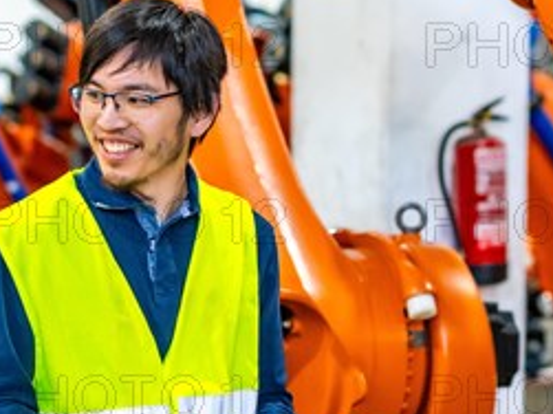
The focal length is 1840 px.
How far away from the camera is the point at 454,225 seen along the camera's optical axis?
17.2 ft

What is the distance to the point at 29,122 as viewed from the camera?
9.37 metres

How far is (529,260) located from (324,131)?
7.88 ft

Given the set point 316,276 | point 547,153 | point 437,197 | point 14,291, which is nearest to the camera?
point 14,291

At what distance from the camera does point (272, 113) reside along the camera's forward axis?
154 inches

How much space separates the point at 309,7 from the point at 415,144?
528 millimetres

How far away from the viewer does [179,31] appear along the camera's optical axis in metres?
2.67

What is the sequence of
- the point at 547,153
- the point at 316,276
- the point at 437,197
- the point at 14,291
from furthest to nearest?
the point at 547,153, the point at 437,197, the point at 316,276, the point at 14,291

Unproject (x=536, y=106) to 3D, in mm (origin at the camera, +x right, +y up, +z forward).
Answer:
(1029, 396, 7368)

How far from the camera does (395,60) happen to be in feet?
17.1

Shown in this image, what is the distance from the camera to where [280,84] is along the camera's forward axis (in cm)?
746

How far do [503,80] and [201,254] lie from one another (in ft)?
9.43

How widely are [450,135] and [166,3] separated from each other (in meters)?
2.63

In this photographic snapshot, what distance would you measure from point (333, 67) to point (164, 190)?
2721mm

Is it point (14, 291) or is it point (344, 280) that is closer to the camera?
point (14, 291)

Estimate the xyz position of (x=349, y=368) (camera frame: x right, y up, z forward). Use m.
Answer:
(0.14, -0.32, 3.65)

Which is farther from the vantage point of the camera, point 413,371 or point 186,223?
point 413,371

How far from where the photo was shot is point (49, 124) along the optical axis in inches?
373

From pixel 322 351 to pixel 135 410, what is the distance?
44.1 inches

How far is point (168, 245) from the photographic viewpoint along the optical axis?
2.68 meters

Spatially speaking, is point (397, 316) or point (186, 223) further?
point (397, 316)

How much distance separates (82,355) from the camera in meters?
2.59

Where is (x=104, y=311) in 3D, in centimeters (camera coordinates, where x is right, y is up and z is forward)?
(-24, -15, 261)
